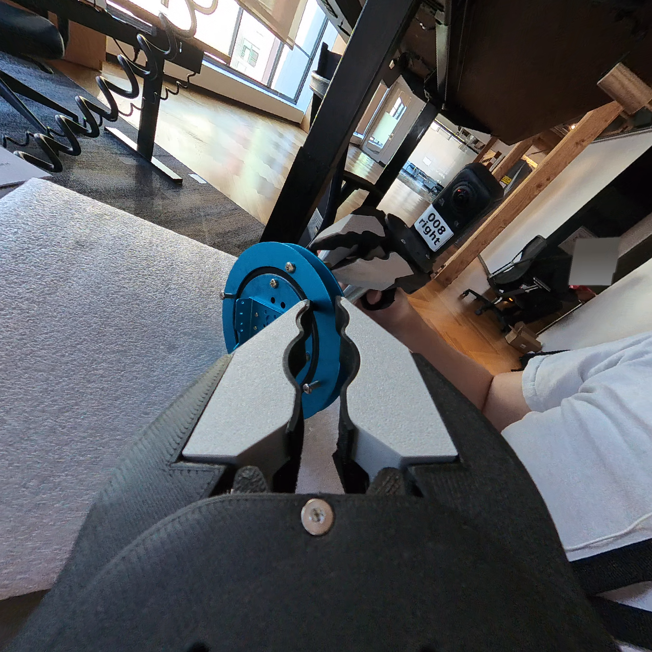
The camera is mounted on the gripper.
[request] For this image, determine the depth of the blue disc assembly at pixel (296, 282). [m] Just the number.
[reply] 0.161
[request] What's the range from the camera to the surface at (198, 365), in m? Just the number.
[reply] 0.213
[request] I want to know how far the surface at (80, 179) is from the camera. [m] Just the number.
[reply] 1.357
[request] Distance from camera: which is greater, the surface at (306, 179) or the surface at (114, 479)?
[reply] surface at (306, 179)
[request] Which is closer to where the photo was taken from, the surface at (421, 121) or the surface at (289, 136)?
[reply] surface at (421, 121)
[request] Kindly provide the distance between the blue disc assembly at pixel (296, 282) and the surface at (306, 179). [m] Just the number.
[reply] 0.478
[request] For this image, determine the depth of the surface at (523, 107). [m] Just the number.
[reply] 0.769
